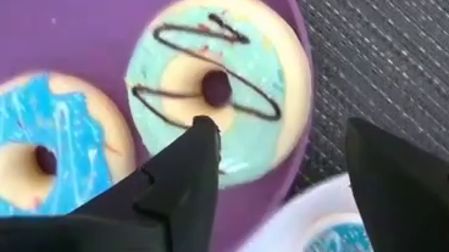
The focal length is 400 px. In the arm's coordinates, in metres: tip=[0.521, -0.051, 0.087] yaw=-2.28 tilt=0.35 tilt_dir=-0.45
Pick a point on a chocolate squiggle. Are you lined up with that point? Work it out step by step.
Chocolate squiggle: pixel (254, 85)
Where the gripper would land: (283, 114)
Gap right in the picture ≈ -0.011 m
Gap up in the picture ≈ 0.011 m
Picture right, in the arm's axes = (cos(yaw), sin(yaw)) = (cos(-2.28), sin(-2.28)) = (-0.651, -0.759)
Picture up, in the arm's axes = (-sin(yaw), cos(yaw)) = (0.759, -0.651)
Move = gap right × picture right + gap up × picture up = -0.011 × (-0.651, -0.759) + 0.011 × (0.759, -0.651) = (0.016, 0.001) m
New position = tip + move = (0.521, -0.051) + (0.016, 0.001) = (0.537, -0.050) m
Distance to move = √(0.016² + 0.001²) = 0.016 m
Lined up (within 0.02 m)? 0.016 < 0.02, so yes
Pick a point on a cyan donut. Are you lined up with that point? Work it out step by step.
Cyan donut: pixel (37, 161)
Where the gripper would land: (283, 114)
Gap right in the picture ≈ -0.116 m
Gap up in the picture ≈ -0.027 m
Picture right, in the arm's axes = (cos(yaw), sin(yaw)) = (cos(-2.28), sin(-2.28)) = (-0.651, -0.759)
Picture up, in the arm's axes = (-sin(yaw), cos(yaw)) = (0.759, -0.651)
Move = gap right × picture right + gap up × picture up = -0.116 × (-0.651, -0.759) + (-0.027) × (0.759, -0.651) = (0.055, 0.106) m
New position = tip + move = (0.521, -0.051) + (0.055, 0.106) = (0.576, 0.055) m
Distance to move = √(0.055² + 0.106²) = 0.119 m
Lined up (within 0.02 m)? 0.119 ≥ 0.02, so no
